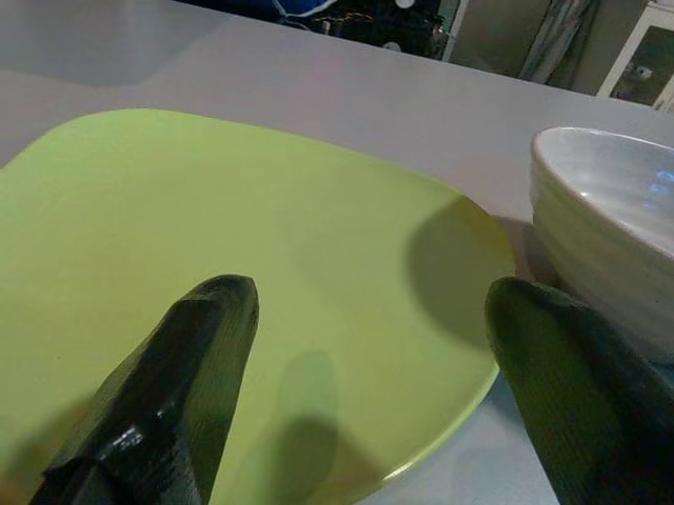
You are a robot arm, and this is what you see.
point-to-point distance the surface at (372, 482)–the surface at (51, 437) ... 8.3 cm
camera-nearest of the surface at (243, 223) and the surface at (285, 435) ... the surface at (285, 435)
nearer of the surface at (7, 296) and the surface at (16, 184) ... the surface at (7, 296)
distance from camera to the surface at (51, 437) ... 10.7 cm
proximity winner the surface at (372, 482) vs the surface at (210, 217) ... the surface at (372, 482)
d(the surface at (7, 296), the surface at (243, 223)) ... 9.6 cm
